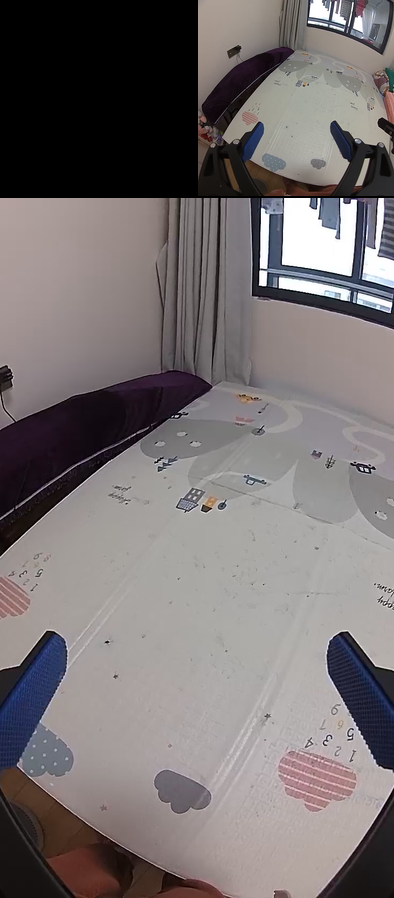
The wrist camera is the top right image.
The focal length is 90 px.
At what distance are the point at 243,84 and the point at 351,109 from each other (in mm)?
1037

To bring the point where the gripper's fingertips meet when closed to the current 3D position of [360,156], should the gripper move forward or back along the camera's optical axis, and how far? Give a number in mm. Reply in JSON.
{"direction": "back", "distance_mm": 77}

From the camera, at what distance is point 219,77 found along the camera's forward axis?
2.229 ft

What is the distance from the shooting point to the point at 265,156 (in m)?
0.474

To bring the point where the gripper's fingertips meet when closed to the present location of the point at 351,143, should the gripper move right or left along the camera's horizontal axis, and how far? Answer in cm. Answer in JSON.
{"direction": "right", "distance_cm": 5.4}

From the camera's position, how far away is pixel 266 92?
0.821m

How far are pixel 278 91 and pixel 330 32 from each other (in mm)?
1310

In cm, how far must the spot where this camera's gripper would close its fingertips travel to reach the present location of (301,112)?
58.5

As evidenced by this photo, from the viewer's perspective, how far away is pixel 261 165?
43.2 centimetres

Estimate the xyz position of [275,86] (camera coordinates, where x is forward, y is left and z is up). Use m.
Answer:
(0.875, 0.203, 0.109)

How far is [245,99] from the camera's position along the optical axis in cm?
81.7

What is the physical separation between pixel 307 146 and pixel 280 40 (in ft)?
5.418

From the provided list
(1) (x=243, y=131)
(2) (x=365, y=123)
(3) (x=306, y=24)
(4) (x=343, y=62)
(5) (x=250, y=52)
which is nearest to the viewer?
(1) (x=243, y=131)

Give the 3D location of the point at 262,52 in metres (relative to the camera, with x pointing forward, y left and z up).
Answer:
(1.171, 0.491, 0.665)

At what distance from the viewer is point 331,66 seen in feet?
3.976

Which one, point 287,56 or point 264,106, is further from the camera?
point 287,56

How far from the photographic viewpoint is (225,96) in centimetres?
61.7

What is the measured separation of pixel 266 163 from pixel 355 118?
0.784 meters

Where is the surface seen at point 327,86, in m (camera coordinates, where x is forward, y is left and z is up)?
(0.919, -0.327, 0.122)

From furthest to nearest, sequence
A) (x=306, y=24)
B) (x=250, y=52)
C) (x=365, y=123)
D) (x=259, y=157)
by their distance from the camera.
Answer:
(x=306, y=24) > (x=250, y=52) > (x=365, y=123) > (x=259, y=157)

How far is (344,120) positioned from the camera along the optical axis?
0.678m

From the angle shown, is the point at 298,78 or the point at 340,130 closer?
the point at 340,130

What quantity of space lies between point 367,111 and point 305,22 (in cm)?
154.4

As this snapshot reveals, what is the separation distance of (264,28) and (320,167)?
1620 millimetres

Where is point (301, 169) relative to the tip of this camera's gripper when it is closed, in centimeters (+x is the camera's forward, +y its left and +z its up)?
(30.7, -3.3, -40.3)

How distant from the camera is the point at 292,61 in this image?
4.037ft

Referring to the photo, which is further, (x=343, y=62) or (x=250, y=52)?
(x=343, y=62)
